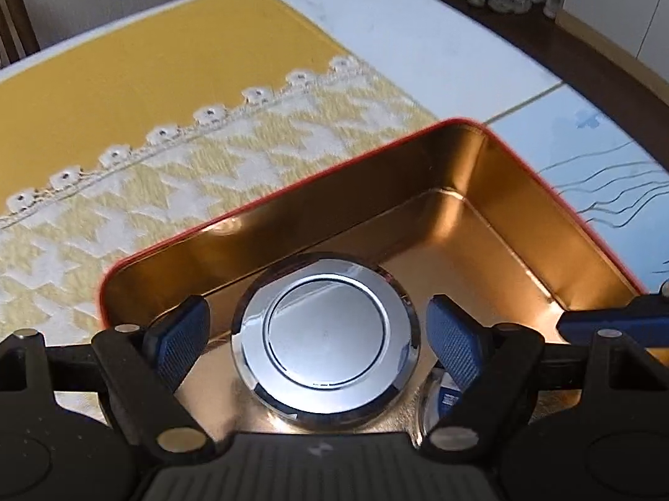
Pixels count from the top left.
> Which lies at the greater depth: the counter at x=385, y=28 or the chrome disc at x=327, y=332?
the counter
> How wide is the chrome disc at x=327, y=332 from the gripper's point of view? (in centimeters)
~7.3 cm
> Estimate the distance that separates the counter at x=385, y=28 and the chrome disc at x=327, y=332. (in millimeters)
~282 mm
